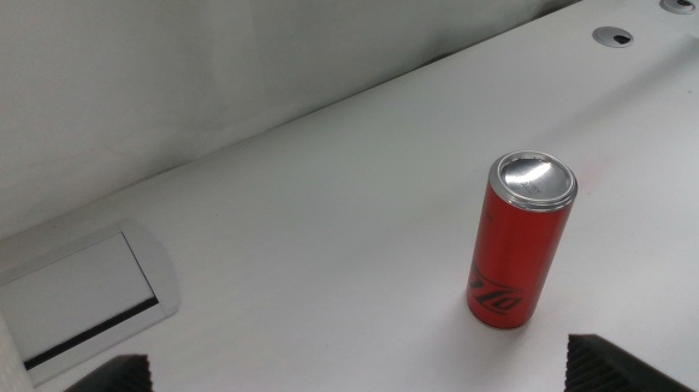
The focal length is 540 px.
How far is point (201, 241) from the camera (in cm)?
48.4
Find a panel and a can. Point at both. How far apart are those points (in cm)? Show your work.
Panel: pixel (81, 290), depth ≈ 44.8 cm
Can: pixel (522, 242), depth ≈ 33.2 cm
Difference across the image ≈ 33.7 cm
Depth difference = 44.8 − 33.2 = 11.6 cm
Total distance = √(difference across the image² + depth difference²) = √(33.7² + 11.6²) = 35.6 cm
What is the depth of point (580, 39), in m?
0.647
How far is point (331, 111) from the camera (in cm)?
58.1
